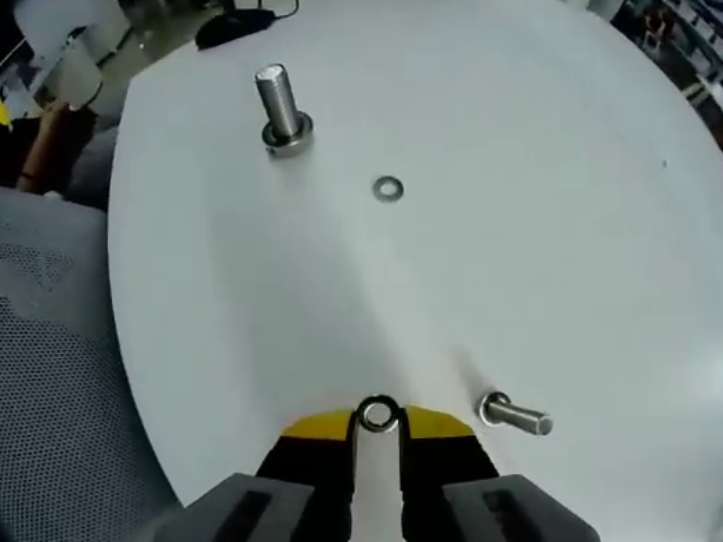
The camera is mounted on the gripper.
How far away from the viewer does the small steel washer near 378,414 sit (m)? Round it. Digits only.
0.12
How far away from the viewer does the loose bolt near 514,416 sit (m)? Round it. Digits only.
0.11
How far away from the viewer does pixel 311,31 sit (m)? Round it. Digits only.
0.26
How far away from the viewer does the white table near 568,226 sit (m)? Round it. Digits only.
0.17
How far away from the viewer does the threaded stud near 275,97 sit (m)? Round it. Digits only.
0.15
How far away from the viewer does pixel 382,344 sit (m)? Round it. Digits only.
0.16
